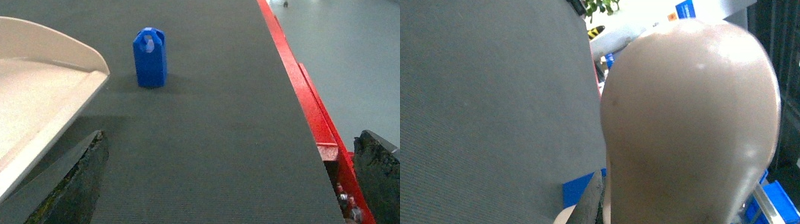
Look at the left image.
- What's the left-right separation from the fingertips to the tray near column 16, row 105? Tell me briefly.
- About 22.9 cm to the left, I think.
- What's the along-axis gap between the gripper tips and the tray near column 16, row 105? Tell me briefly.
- 20.3 cm.
